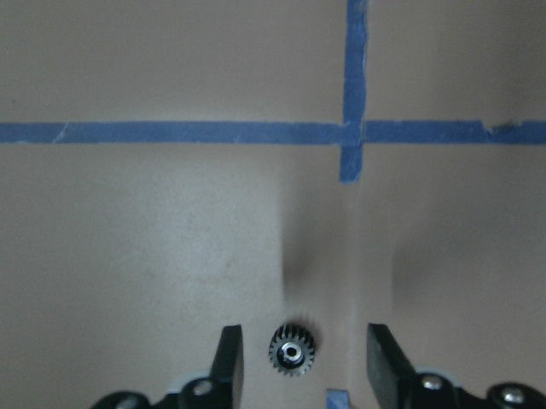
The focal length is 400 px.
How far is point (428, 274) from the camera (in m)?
0.182
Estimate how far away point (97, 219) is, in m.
0.198
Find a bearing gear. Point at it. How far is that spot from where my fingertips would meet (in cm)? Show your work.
Where the fingertips would meet: pixel (303, 347), depth ≈ 16.0 cm
Bearing gear: pixel (293, 342), depth ≈ 18.7 cm
Ahead = object depth − fingertip depth = 18.7 − 16.0 = 2.7 cm
Right of the fingertips ≈ -0.3 cm
Down from the fingertips ≈ 0.8 cm
Total distance = √(ahead² + right² + down²) = √(2.7² + (-0.3)² + 0.8²) = 2.8 cm
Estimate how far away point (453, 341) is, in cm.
18.5
